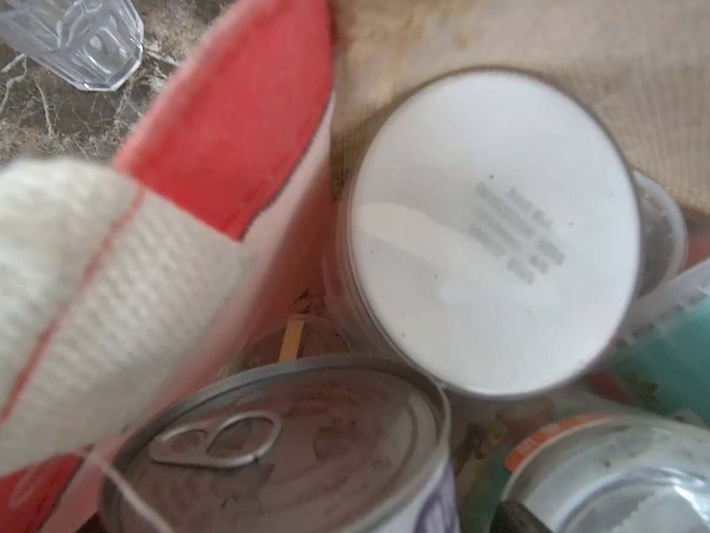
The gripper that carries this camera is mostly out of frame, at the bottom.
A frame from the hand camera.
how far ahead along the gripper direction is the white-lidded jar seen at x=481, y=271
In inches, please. 1.5 in
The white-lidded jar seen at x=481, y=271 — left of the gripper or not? Nope
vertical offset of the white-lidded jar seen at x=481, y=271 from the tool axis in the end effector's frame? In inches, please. 1.8 in up
